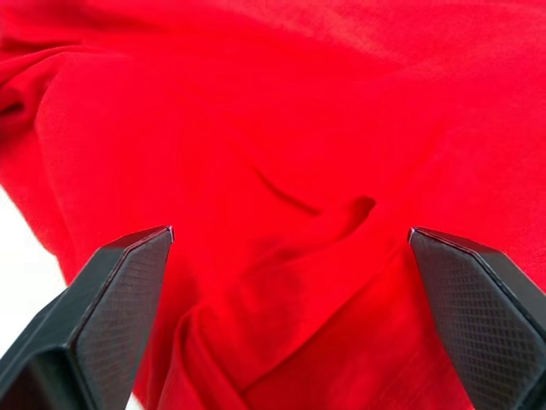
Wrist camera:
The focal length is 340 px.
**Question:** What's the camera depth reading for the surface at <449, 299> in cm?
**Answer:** 8.1

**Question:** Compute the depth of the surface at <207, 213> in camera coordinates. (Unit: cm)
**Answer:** 12.7

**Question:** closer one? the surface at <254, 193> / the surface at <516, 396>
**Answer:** surface at <516, 396>

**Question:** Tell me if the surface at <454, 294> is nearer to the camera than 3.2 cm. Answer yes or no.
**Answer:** No

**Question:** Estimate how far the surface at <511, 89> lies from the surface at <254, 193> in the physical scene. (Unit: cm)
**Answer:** 10.0

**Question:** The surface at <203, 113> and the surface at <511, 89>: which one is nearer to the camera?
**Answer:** surface at <511, 89>

